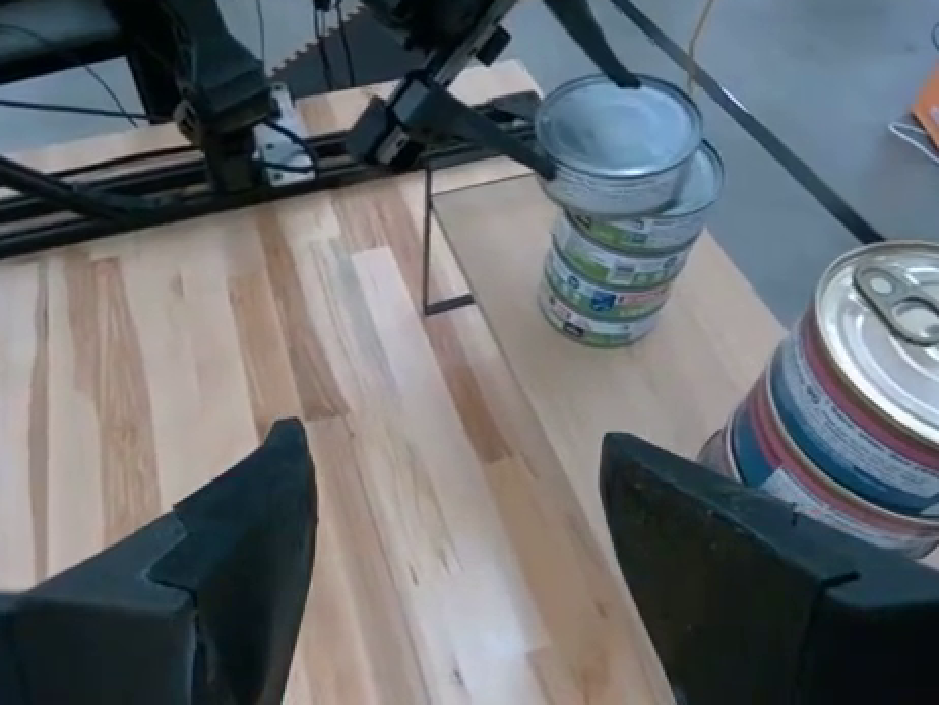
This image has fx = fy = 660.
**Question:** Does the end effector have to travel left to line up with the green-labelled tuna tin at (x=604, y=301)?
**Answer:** no

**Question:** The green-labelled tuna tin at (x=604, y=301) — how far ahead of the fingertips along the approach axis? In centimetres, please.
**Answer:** approximately 30.1 cm

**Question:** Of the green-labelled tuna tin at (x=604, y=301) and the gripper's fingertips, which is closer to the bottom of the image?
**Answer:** the gripper's fingertips

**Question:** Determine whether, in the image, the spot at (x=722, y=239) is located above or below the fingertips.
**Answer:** above

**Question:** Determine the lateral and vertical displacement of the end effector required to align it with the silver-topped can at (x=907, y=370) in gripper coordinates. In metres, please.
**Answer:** right 0.145 m / down 0.023 m

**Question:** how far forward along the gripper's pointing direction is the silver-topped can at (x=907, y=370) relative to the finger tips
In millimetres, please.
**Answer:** approximately 91 mm

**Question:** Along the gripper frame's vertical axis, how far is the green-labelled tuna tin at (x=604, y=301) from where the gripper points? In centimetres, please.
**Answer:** down 6.4 cm

